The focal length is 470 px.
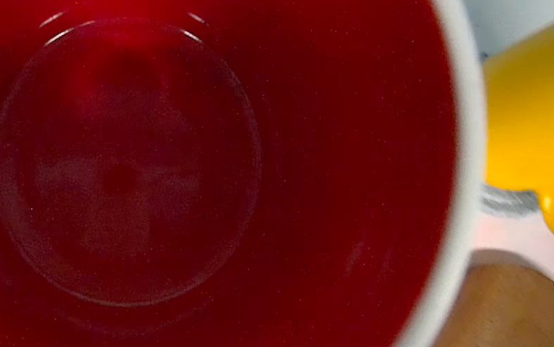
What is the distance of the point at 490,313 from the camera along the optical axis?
350mm

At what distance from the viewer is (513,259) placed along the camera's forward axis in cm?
37.7

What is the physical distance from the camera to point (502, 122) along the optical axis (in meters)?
0.32

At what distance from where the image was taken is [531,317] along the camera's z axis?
0.36 metres

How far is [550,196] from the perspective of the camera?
1.133 feet

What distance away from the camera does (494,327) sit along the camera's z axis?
0.35 m

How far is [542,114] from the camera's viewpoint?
0.29 meters
